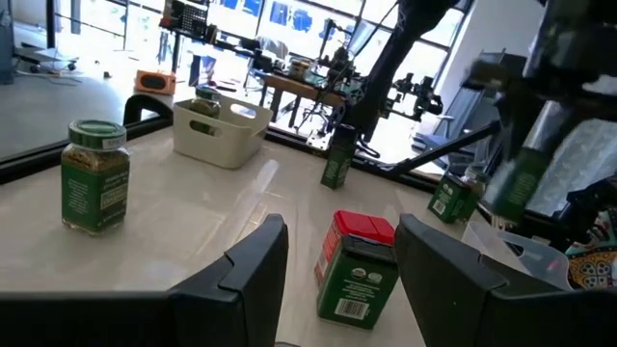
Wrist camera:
If detections are sorted by top-left-origin y in ascending order, which comes first, the red lid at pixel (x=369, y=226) or the green-lidded jar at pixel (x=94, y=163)? The green-lidded jar
Sweeping your eyes across from the right edge, would the green-lidded jar be seen before or after the midpoint? After
If this photo were printed on thin paper and held up to a light, would the red lid look to the right or left of the green-lidded jar when seen from the back? Left
Ranked by vertical place in the image, with rank 1 nearest the top edge, which of the green-lidded jar or the red lid has the lower-numbered rank? The green-lidded jar
